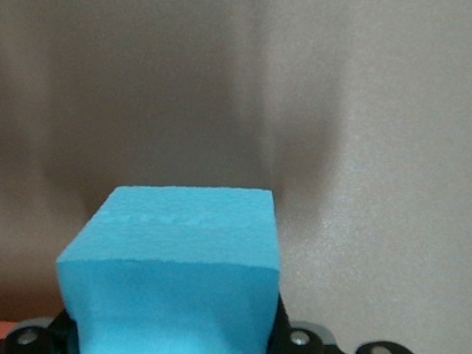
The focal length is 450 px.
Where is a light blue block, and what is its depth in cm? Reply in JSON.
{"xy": [169, 274], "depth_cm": 11.5}
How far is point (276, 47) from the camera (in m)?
0.154
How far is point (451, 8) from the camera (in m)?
0.147
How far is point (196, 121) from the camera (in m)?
0.162
